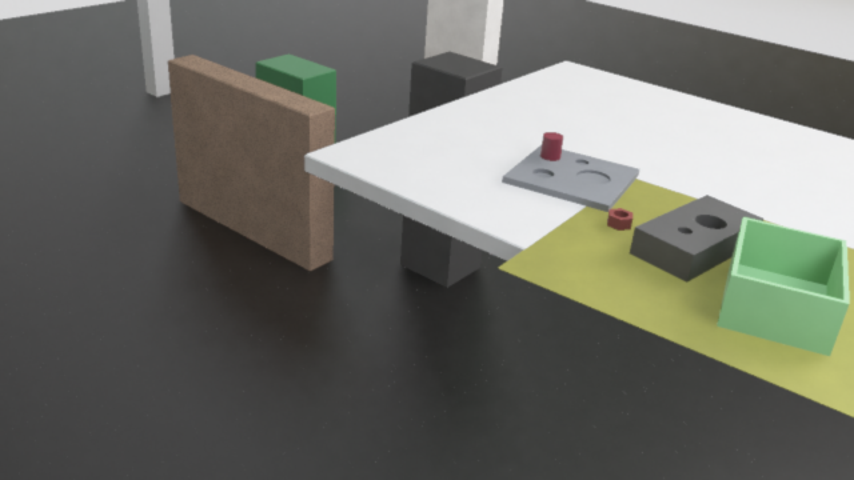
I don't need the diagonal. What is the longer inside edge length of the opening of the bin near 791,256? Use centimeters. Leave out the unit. 14.6
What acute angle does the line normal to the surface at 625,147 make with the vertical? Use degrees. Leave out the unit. 0
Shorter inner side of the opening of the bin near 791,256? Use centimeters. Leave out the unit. 10.8
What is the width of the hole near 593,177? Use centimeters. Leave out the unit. 5.1
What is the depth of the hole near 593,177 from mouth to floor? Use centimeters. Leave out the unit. 0.5
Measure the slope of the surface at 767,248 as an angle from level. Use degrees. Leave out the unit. 90
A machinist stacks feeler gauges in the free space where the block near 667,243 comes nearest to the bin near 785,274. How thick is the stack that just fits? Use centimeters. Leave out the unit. 0.8
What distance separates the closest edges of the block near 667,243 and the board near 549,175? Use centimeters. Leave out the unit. 9.0
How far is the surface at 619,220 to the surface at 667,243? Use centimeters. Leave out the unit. 10.7
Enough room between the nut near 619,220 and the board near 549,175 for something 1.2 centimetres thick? Yes.
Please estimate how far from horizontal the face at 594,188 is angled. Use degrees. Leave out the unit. 4
